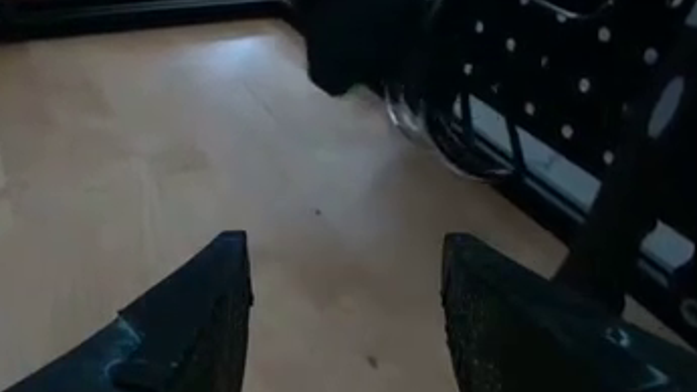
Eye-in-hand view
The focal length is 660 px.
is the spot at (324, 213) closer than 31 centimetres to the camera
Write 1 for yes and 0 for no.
0
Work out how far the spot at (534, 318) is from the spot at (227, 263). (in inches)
1.5 inches.
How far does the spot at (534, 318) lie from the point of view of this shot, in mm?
78 millimetres.
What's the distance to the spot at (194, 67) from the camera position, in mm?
570 millimetres.
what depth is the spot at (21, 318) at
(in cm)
31.1 centimetres.
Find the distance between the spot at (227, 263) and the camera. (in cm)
8.9 centimetres.
